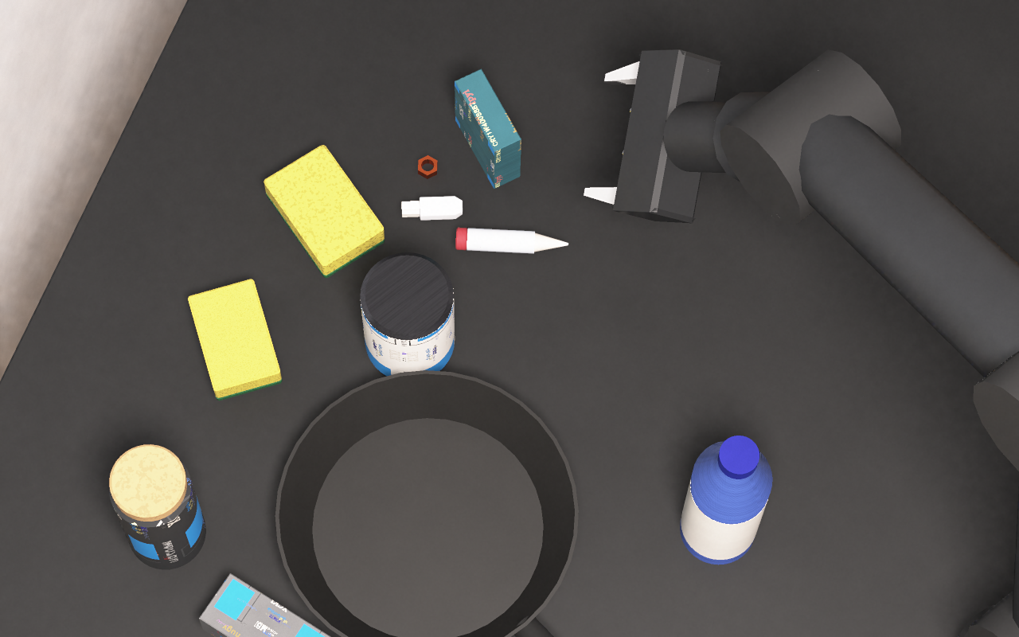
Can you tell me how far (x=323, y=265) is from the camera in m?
2.259

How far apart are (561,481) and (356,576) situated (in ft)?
0.594

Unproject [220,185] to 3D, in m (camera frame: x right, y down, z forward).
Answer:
(-0.244, -0.112, 2.314)

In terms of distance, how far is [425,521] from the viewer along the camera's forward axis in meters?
2.209

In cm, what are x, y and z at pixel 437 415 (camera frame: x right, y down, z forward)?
(-5.9, 7.9, 223.7)

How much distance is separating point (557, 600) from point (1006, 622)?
0.380 metres

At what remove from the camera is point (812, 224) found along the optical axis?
2.307 m

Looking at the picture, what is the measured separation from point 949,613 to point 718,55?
0.522m

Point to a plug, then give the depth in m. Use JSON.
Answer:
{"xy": [433, 208], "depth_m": 2.296}

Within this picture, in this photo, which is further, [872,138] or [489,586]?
[489,586]

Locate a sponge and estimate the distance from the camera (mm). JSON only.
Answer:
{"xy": [324, 211], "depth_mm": 2274}

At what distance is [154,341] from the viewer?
7.429 ft

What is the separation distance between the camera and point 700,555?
219.2 cm

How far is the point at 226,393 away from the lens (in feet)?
7.334

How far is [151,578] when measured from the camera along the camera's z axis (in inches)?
86.38

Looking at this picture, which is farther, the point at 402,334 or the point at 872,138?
the point at 402,334

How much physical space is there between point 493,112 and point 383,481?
1.036ft

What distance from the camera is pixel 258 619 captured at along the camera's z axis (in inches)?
84.45
